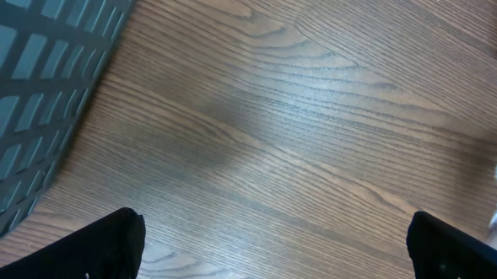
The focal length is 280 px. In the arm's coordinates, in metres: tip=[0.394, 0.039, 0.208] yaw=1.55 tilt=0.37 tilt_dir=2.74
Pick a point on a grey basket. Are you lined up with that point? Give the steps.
Grey basket: at (66, 12)
Spot straight below the gripper: (243, 135)
Error right in the image ≈ -0.106 m
Error up in the image ≈ 0.092 m
Image right, in the arm's axes = (cos(yaw), sin(yaw)) = (cos(1.55), sin(1.55)) = (0.021, 1.000)
Image up, in the arm's axes = (-sin(yaw), cos(yaw)) = (-1.000, 0.021)
Move = error right × image right + error up × image up = -0.106 × (0.021, 1.000) + 0.092 × (-1.000, 0.021) = (-0.094, -0.104) m
Goal = tip + move = (0.394, 0.039) + (-0.094, -0.104) = (0.300, -0.065) m
Distance to move = √((-0.094)² + (-0.104)²) = 0.140 m
Lined up (within 0.02 m)? 0.140 ≥ 0.02, so no
